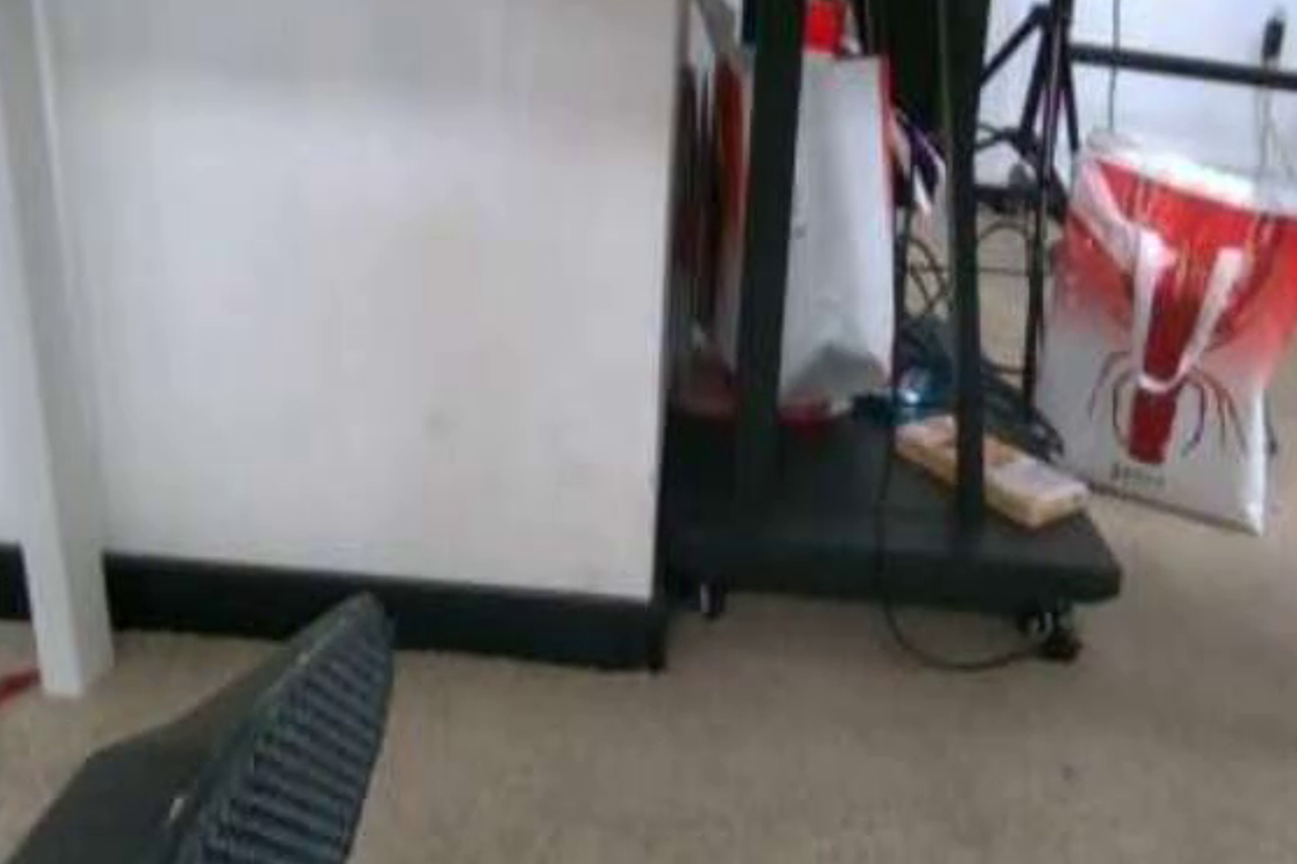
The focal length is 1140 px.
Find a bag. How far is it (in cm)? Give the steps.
Position in the image: (1188, 275)
Endpoints: (1050, 304), (1279, 359)
Apparent size = √((1279 − 1050)² + (359 − 304)²) = 236 px
True size ≈ 25.7 cm
Depth = focal length × true size ÷ apparent size = 1140 × 25.7 ÷ 236 = 124.1 cm
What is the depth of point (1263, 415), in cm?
130.0
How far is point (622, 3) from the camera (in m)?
0.798
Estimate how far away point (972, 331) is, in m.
1.001
